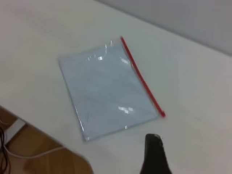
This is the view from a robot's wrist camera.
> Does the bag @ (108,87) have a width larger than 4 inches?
yes
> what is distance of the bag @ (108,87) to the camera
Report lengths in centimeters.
That's 66.0 centimeters.
